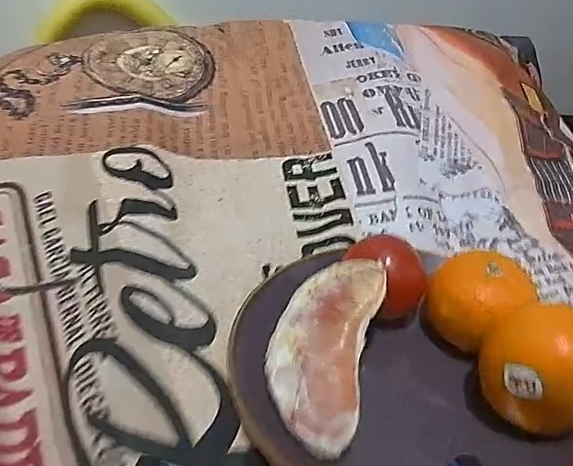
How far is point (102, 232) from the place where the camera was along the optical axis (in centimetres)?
33.2

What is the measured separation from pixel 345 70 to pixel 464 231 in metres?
0.220

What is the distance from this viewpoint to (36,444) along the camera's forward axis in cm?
22.0

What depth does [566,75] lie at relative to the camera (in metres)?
1.617

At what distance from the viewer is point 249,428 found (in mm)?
208

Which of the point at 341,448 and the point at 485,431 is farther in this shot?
the point at 485,431

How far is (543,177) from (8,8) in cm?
116.0

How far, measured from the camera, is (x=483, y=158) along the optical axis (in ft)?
1.344

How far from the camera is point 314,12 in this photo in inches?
50.15

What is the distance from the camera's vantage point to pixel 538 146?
440mm

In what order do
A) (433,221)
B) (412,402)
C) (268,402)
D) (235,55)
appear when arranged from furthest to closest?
(235,55), (433,221), (412,402), (268,402)

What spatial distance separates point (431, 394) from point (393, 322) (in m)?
0.051

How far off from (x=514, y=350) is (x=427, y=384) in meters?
0.061

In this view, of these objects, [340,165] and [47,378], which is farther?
[340,165]

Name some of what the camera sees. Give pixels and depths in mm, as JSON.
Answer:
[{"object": "orange", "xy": [547, 366], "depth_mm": 201}]

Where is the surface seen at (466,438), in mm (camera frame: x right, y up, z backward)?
(89, -99, -231)

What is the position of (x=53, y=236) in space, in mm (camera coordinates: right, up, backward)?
(-158, 3, -331)

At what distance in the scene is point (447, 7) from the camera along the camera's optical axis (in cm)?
135.0
